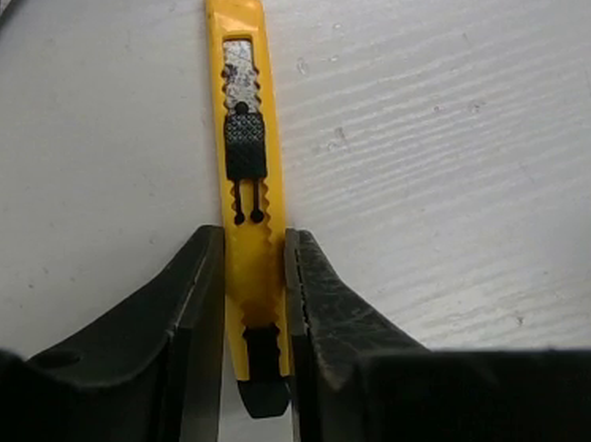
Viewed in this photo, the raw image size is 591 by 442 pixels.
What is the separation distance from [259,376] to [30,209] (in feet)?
0.221

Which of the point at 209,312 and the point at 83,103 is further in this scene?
the point at 83,103

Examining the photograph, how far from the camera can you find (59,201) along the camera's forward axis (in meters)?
0.147

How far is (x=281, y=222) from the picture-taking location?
0.484 feet

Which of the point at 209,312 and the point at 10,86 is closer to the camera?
the point at 209,312

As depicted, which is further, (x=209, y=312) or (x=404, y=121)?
(x=404, y=121)

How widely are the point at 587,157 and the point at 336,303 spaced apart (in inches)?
3.82

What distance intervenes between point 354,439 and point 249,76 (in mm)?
113

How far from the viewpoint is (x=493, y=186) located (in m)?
0.157

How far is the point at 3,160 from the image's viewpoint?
0.473 feet

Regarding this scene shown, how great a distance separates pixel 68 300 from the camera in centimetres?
15.1

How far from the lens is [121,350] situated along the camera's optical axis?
77 mm

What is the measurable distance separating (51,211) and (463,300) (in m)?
0.105

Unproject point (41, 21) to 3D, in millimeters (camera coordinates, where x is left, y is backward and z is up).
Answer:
(59, -140, 47)

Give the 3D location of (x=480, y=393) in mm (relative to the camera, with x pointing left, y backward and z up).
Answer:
(-10, -34, -9)

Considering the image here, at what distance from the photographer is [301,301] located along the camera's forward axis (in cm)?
9.8

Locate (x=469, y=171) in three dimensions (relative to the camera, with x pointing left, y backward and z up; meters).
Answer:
(-0.044, -0.156, 0.013)

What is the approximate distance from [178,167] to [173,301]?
5.9 cm

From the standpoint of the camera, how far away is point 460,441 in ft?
0.106

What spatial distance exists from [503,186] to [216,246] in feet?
0.249

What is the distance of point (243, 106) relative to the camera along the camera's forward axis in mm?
143
